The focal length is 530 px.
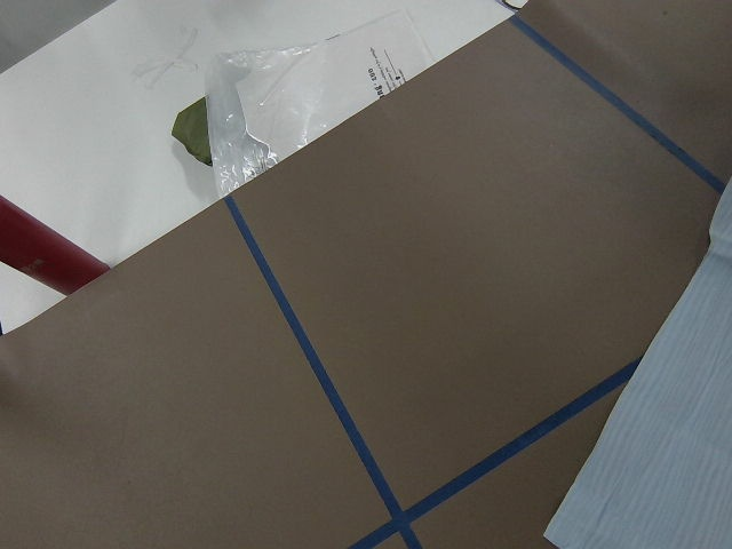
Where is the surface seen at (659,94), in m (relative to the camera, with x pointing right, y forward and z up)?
(0.299, 0.541, 0.187)

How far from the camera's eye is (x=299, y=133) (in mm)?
747

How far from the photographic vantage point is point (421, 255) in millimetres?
529

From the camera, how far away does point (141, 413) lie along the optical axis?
0.531 m

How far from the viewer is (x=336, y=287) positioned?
21.15 inches

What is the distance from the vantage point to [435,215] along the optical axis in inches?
21.45

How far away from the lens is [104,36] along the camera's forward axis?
3.297ft

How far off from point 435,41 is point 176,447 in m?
0.651

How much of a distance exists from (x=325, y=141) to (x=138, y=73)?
509mm

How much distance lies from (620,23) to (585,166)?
7.68 inches

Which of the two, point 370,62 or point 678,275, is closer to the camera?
point 678,275

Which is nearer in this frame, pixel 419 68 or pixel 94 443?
pixel 94 443

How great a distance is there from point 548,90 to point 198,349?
1.515ft

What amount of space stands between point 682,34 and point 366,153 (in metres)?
0.359

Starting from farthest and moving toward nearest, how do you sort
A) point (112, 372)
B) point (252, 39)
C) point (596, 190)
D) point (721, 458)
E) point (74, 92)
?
point (74, 92), point (252, 39), point (112, 372), point (596, 190), point (721, 458)

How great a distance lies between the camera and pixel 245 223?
0.600 m

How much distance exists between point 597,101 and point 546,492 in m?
0.392

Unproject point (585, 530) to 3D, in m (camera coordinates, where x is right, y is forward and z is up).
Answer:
(0.164, 0.398, -0.190)

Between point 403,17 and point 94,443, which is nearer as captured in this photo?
point 94,443

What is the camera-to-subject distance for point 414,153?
1.914 ft

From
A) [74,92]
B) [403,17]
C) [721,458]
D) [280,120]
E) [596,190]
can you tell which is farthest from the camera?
[74,92]

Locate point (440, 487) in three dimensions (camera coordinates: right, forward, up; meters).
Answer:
(0.061, 0.436, -0.173)

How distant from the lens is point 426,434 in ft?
1.499
